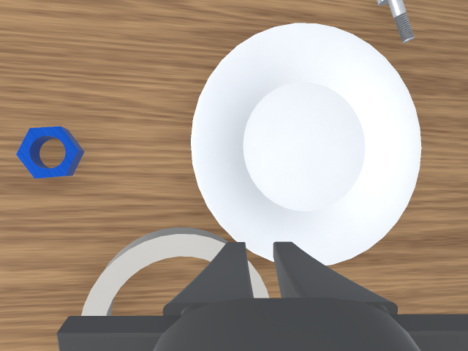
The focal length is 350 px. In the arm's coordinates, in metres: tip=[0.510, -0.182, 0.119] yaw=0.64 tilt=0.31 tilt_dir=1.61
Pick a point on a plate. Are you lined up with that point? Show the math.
Plate: at (306, 142)
Spot straight below the gripper: (227, 222)
Error right in the image ≈ 0.052 m
Error up in the image ≈ 0.046 m
Image right, in the arm's axes = (cos(yaw), sin(yaw)) = (cos(0.64), sin(0.64)) = (0.802, 0.597)
Image up, in the arm's axes = (-sin(yaw), cos(yaw)) = (-0.597, 0.802)
Move = error right * image right + error up * image up = 0.052 * (0.802, 0.597) + 0.046 * (-0.597, 0.802) = (0.014, 0.068) m
Goal = tip + move = (0.510, -0.182) + (0.014, 0.068) = (0.524, -0.114) m
Distance to move = sqrt(0.014^2 + 0.068^2) = 0.069 m
Lined up (within 0.02 m)? 0.069 >= 0.02, so no
